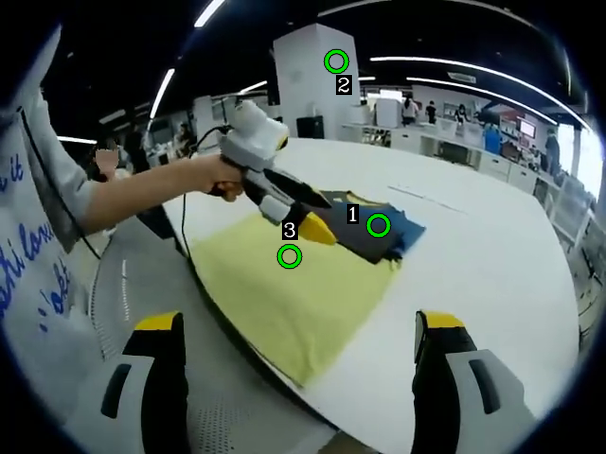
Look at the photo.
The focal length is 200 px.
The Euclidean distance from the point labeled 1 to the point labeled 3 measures 0.197 m.
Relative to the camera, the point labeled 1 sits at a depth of 0.401 m.
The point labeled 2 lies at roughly 2.295 m from the camera.
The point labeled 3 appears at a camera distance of 0.364 m.
